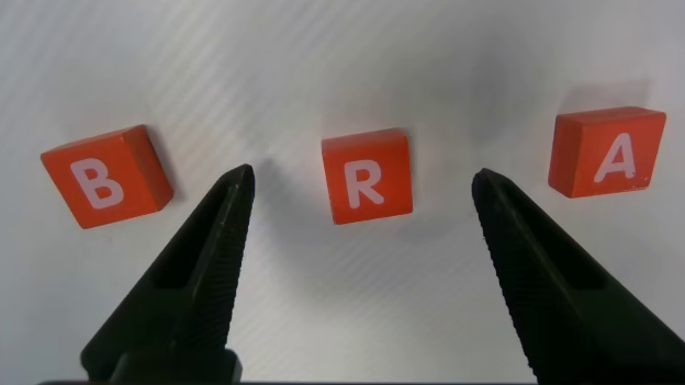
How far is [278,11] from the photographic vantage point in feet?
0.378

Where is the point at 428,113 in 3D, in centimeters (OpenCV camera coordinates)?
(3.2, -2.9, 13.2)

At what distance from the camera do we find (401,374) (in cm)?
18.1

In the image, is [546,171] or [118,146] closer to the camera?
[118,146]

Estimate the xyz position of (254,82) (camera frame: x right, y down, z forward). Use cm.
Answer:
(-3.1, -3.8, 12.3)

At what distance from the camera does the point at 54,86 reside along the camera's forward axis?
0.117m

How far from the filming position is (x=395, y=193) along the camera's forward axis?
127 mm

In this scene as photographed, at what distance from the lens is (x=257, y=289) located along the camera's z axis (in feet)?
0.508

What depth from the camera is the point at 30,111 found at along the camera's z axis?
0.120m

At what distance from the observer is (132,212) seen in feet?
0.401

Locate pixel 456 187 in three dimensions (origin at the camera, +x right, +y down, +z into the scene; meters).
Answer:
(0.046, -0.002, 0.144)

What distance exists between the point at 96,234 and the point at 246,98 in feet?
0.275

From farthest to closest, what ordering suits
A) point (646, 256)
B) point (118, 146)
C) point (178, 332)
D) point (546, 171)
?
point (646, 256) > point (546, 171) > point (118, 146) > point (178, 332)

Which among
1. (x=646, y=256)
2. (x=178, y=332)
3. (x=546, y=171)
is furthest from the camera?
(x=646, y=256)

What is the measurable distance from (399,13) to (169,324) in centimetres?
11.2

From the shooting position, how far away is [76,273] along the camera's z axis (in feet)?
0.475

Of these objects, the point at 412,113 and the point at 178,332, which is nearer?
the point at 178,332

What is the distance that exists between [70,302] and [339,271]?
11.8 cm

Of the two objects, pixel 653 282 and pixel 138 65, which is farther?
pixel 653 282

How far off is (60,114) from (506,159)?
166 mm

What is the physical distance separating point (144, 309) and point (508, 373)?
187mm

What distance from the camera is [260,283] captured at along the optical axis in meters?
0.154

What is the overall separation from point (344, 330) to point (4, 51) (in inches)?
6.60
